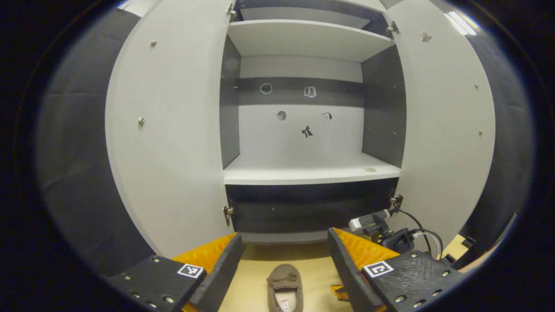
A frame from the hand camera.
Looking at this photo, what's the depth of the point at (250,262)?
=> 36.6 centimetres.
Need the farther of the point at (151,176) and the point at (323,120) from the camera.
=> The point at (323,120).
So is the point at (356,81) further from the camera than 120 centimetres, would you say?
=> No.
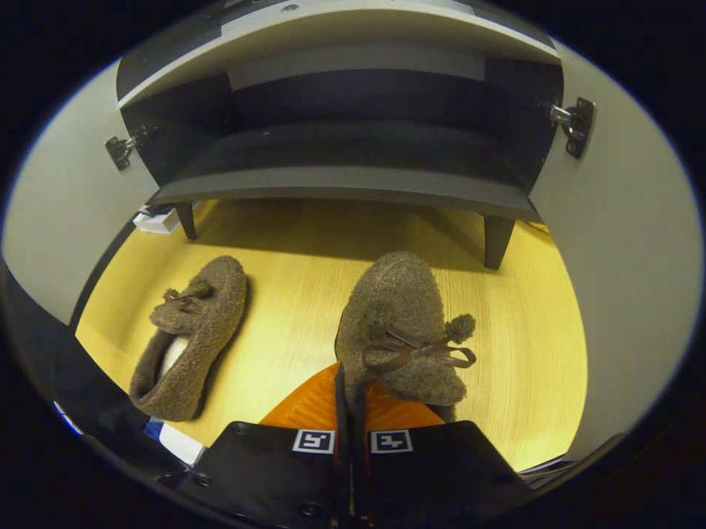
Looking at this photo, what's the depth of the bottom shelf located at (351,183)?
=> 21.1 centimetres.
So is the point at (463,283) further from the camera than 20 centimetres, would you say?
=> Yes.
